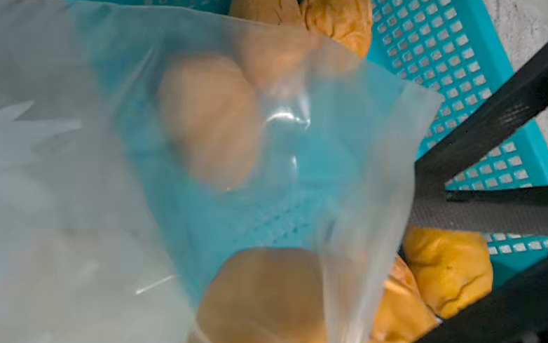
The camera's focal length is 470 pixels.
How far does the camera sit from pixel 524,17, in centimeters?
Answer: Pixel 524,17 lies at roughly 47.7 centimeters from the camera.
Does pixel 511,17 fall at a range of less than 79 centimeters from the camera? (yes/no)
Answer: yes
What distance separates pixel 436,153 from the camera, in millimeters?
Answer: The camera sees pixel 436,153 at a depth of 145 millimeters.
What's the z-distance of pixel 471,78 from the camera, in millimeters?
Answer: From where the picture was taken, pixel 471,78 is about 344 millimeters away.
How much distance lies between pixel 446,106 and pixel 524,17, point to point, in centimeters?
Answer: From pixel 446,106 to pixel 524,17 it is 20.1 centimeters.
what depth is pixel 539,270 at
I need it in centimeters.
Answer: Measured from the camera, pixel 539,270 is 8.4 centimeters away.
